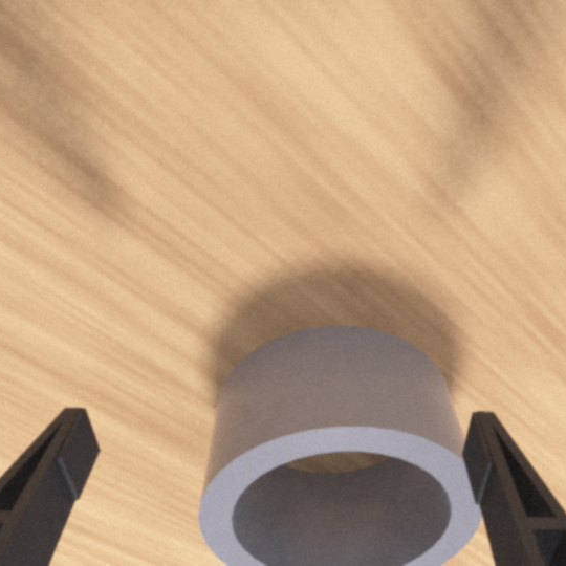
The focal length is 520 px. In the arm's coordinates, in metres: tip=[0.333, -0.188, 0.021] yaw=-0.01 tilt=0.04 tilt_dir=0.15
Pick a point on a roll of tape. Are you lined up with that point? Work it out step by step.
Roll of tape: pixel (328, 413)
Going straight down, the gripper lands at: (284, 293)
Gap right in the picture ≈ 0.013 m
Gap up in the picture ≈ -0.015 m
Picture right, in the arm's axes = (cos(yaw), sin(yaw)) = (cos(-0.01), sin(-0.01)) = (1.000, -0.010)
Picture up, in the arm's axes = (-sin(yaw), cos(yaw)) = (0.010, 1.000)
Move = gap right · picture right + gap up · picture up = 0.013 · (1.000, -0.010) + (-0.015) · (0.010, 1.000) = (0.013, -0.015) m
Target = tip + move = (0.333, -0.188) + (0.013, -0.015) = (0.346, -0.203) m
Length of the move = √(0.013² + (-0.015)²) = 0.01985 m
Lined up (within 0.02 m)? 0.01985 < 0.02, so yes
